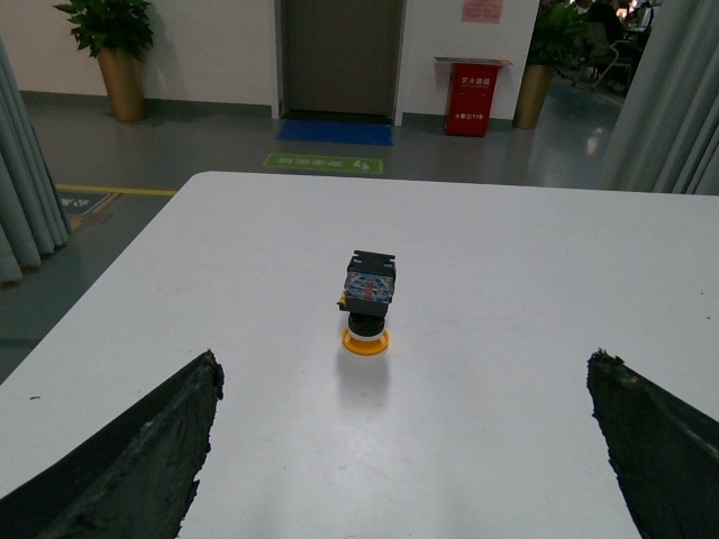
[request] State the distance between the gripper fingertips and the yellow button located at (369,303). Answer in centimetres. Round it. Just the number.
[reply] 22
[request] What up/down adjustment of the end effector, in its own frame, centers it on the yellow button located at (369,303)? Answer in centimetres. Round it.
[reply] 11 down
